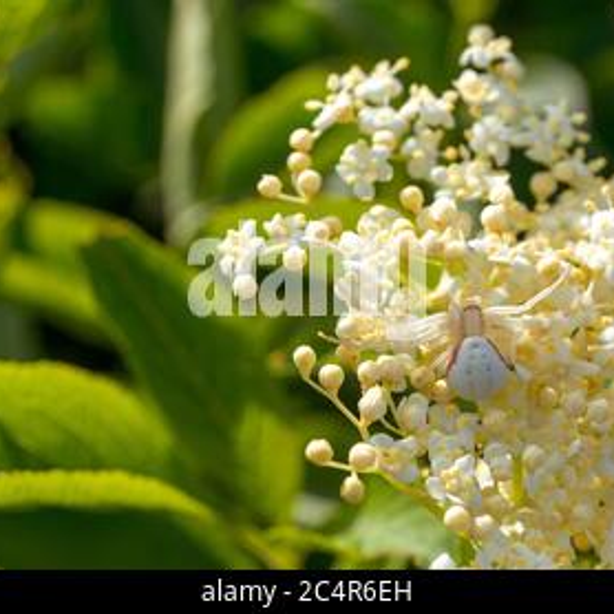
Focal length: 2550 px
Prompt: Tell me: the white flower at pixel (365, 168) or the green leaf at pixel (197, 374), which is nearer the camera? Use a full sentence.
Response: Depth-wise, of the white flower at pixel (365, 168) and the green leaf at pixel (197, 374), the nearer is the white flower.

